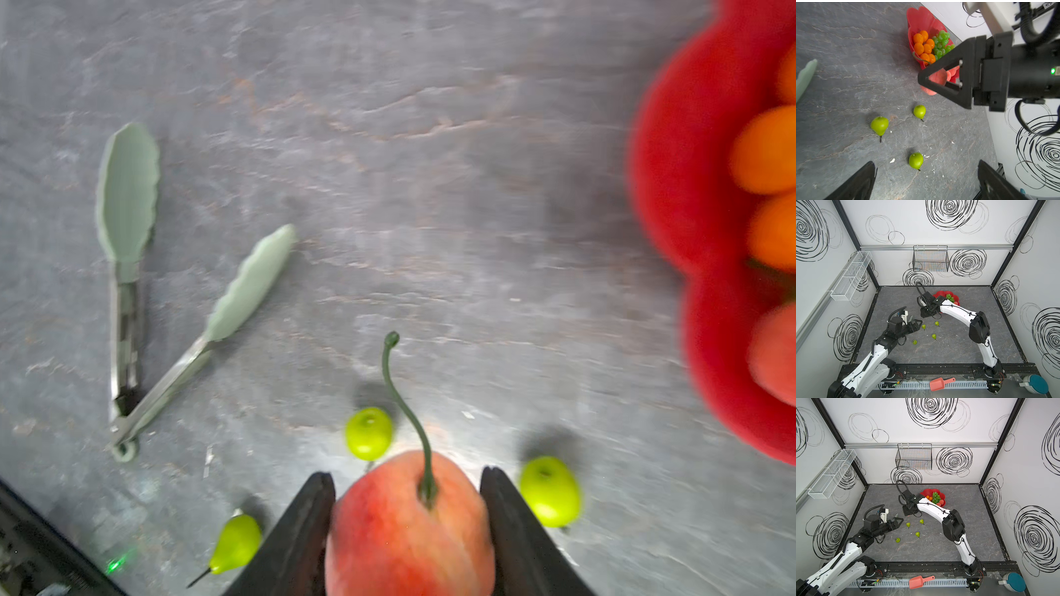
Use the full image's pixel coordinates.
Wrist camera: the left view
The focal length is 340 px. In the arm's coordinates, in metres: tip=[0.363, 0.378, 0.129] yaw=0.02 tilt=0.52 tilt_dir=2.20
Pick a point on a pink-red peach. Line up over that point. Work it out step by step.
Pink-red peach: at (404, 537)
Going straight down, the gripper lands at: (402, 488)
Error right in the image ~ 0.008 m
Error up in the image ~ 0.004 m
Image right, in the arm's axes = (cos(yaw), sin(yaw)) = (cos(0.02), sin(0.02)) = (1.000, 0.020)
Image up, in the arm's axes = (-sin(yaw), cos(yaw)) = (-0.020, 1.000)
Move = error right * image right + error up * image up = 0.008 * (1.000, 0.020) + 0.004 * (-0.020, 1.000) = (0.008, 0.004) m
Target = tip + move = (0.363, 0.378) + (0.008, 0.004) = (0.371, 0.382) m
Length of the move = sqrt(0.008**2 + 0.004**2) = 0.009 m
Lined up already (within 0.02 m)? 0.009 < 0.02, so yes
